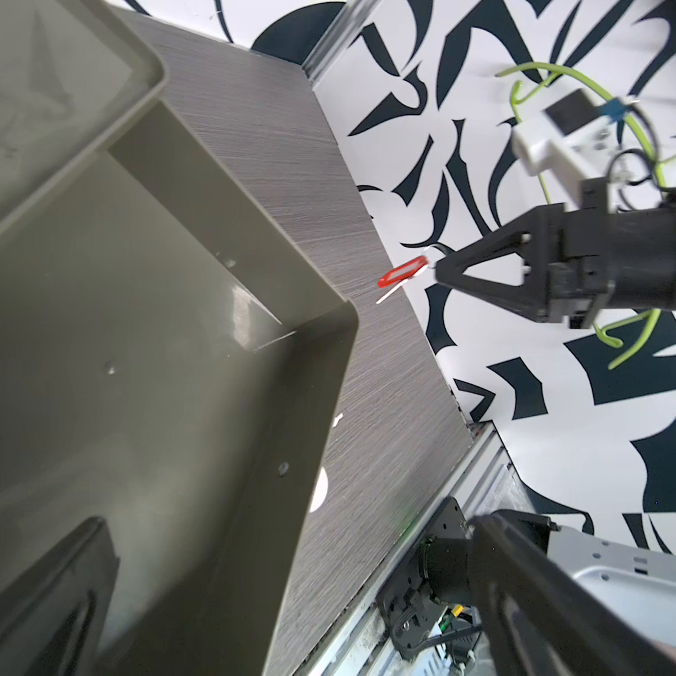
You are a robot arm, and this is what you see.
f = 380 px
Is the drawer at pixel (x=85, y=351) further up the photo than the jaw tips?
Yes.
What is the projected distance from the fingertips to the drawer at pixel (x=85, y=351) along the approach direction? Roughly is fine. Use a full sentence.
Along the tool axis, the drawer at pixel (x=85, y=351) sits beyond the tool tip by 9 cm.
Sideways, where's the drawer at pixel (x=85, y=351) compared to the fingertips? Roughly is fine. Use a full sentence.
Relative to the jaws, the side-to-side position of the drawer at pixel (x=85, y=351) is 9 cm to the left.
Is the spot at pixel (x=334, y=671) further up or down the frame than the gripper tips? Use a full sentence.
In the frame, the spot at pixel (x=334, y=671) appears further down.
